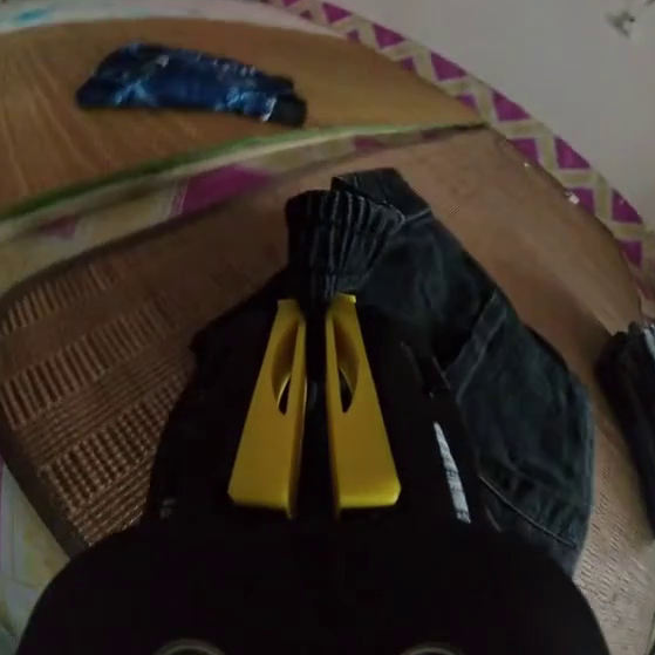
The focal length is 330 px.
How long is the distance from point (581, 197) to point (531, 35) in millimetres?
1224

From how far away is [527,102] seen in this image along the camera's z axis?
175.7 centimetres

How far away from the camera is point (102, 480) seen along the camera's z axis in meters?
0.22

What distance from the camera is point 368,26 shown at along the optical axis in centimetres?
193.2

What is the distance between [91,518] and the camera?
0.645 ft

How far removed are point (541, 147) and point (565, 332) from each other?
2.03m

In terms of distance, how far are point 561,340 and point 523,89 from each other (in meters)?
2.21

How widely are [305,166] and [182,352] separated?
41.2cm

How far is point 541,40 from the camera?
145.5 centimetres

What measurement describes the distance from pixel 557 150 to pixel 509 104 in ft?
1.56

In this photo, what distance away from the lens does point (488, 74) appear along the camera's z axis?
5.827ft

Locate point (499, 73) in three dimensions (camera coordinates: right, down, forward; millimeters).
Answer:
(1266, -1766, 1734)

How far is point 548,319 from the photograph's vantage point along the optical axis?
638mm

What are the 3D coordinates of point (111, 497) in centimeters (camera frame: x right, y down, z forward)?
(-17.0, 14.1, 21.3)

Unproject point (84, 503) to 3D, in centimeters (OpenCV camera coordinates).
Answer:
(-19.0, 14.5, 20.0)

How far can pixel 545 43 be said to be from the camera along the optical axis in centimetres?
145.9

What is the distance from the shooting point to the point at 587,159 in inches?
68.81
